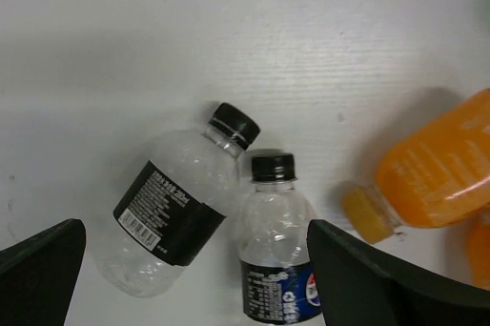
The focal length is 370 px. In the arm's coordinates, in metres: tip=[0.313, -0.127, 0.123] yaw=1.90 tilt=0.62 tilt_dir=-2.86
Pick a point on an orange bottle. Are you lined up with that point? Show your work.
Orange bottle: at (489, 240)
Spot straight below the gripper: (195, 181)
Offset right in the image ~ 0.206 m
Offset up in the image ~ -0.052 m
Image right, in the arm's axes = (cos(yaw), sin(yaw)) = (cos(1.90), sin(1.90)) = (-0.323, 0.946)
Image up, in the arm's axes = (-sin(yaw), cos(yaw)) = (-0.946, -0.323)
Move = offset right * image right + offset up * image up = 0.206 * (-0.323, 0.946) + (-0.052) * (-0.946, -0.323) = (-0.017, 0.212) m
New position = tip + move = (0.313, -0.127) + (-0.017, 0.212) = (0.296, 0.085) m
Distance to move = sqrt((-0.017)**2 + 0.212**2) = 0.213 m
Lined up (within 0.02 m)? 0.213 >= 0.02, so no
